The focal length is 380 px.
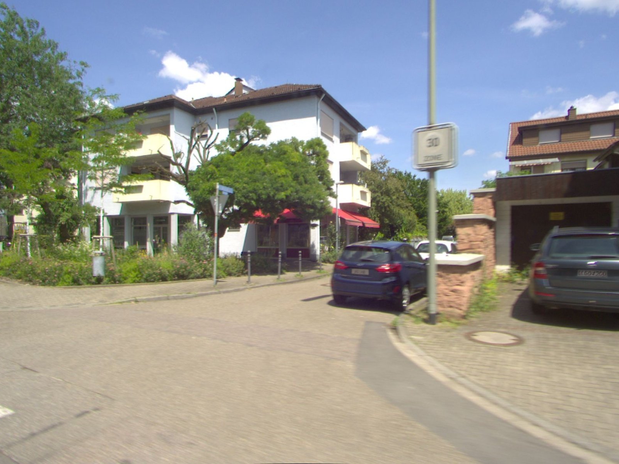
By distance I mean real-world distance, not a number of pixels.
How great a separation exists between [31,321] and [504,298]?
9.65m

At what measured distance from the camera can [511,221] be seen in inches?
429

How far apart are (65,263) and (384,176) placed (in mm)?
22947

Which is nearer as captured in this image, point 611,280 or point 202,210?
point 611,280

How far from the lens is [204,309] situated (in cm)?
823

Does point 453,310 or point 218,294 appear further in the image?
point 218,294

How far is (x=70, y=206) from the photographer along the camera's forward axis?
21.5m

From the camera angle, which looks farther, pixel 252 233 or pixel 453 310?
pixel 252 233

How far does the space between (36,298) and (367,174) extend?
92.0 feet

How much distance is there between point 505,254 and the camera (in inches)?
427

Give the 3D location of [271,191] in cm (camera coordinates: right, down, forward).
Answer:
(-142, -145, 1398)

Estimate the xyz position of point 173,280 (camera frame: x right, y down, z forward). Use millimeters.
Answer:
(-4532, 1557, 12518)

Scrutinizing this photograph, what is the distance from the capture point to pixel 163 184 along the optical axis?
23.7 m

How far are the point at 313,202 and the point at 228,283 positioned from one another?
557 centimetres

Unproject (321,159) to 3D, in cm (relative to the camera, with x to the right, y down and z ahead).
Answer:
(56, -341, 1853)

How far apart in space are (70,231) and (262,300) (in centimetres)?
1755

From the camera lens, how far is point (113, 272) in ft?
37.5

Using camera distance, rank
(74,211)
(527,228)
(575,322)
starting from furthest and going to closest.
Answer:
(74,211), (527,228), (575,322)

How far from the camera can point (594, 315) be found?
668cm

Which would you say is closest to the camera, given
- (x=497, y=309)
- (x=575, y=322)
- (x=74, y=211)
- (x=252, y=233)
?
(x=575, y=322)

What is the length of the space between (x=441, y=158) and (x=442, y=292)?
7.48 ft

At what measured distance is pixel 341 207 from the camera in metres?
26.6

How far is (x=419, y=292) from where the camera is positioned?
10147mm
